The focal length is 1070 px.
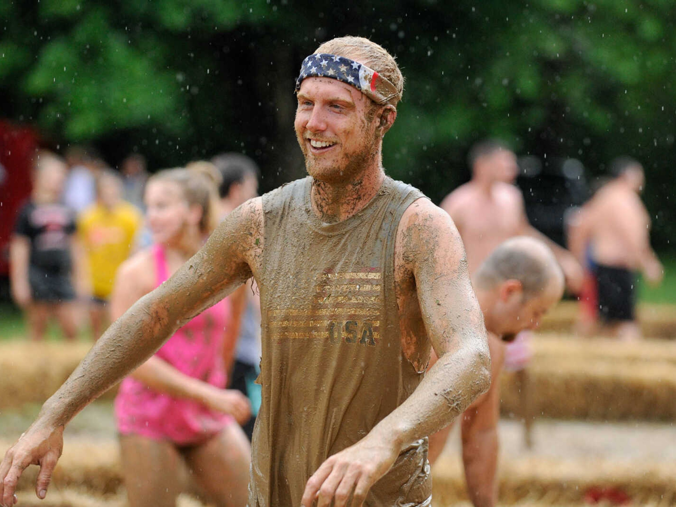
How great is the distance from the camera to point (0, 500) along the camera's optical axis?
2933mm

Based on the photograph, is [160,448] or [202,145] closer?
[160,448]

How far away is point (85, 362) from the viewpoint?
311 cm

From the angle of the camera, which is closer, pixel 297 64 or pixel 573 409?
pixel 573 409

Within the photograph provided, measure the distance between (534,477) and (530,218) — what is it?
14.3 metres

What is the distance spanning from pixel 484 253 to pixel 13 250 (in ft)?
16.8

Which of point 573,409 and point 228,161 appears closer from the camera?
point 228,161

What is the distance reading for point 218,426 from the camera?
4871mm

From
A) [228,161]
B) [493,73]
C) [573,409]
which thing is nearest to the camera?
[228,161]

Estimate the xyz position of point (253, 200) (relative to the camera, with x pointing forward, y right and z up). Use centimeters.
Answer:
(319, -25, 16)

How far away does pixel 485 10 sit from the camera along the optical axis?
16157 mm

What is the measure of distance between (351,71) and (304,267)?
557 mm

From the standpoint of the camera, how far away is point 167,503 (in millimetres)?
4555

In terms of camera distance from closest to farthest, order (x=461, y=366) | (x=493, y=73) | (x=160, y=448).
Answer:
(x=461, y=366), (x=160, y=448), (x=493, y=73)

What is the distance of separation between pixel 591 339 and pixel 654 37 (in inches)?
250

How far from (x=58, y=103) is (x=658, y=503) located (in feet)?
36.0

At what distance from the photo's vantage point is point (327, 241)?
3.01m

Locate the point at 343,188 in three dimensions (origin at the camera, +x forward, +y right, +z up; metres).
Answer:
(3.01, 0.02, 0.18)

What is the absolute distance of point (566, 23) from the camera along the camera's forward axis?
16.8m

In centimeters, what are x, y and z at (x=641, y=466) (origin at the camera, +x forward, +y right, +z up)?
(707, 201, -141)

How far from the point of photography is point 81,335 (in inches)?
555

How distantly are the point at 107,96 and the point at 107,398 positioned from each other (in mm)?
5053

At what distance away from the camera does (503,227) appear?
9.66m
